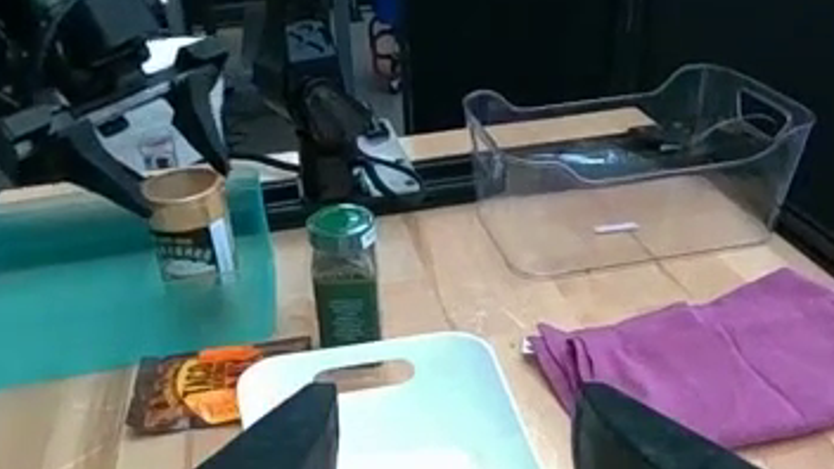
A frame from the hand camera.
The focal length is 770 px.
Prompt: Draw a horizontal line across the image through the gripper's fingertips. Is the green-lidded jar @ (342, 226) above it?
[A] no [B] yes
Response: B

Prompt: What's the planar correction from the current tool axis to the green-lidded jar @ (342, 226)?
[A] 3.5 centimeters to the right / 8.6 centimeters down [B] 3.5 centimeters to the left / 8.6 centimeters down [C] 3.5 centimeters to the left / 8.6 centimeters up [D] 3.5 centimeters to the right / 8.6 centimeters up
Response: B

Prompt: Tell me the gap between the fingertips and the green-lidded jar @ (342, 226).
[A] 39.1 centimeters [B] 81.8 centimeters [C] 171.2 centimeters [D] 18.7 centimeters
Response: A

